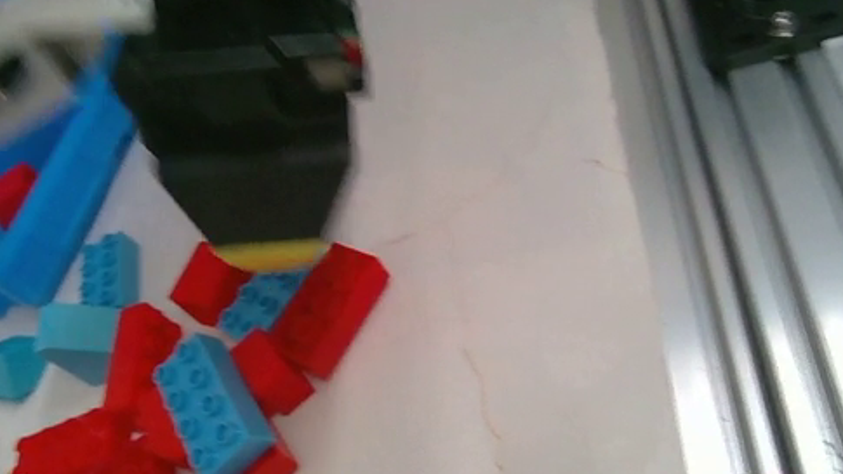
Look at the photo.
Operator: teleop here, will the red lego located at column 339, row 292 fit between the pads at 71 millimeters open? Reply YES or NO.
Robot: YES
Operator: I'm wondering whether the small teal brick located at column 223, row 427 is less wide than 20 millimeters. Reply YES or NO.
Robot: NO
Operator: Give the true size of the red lego located at column 339, row 292 along its longest axis. Answer in mm. Answer in a sentence.
Robot: Based on the photo, the length of the red lego located at column 339, row 292 is estimated at 65 millimeters.
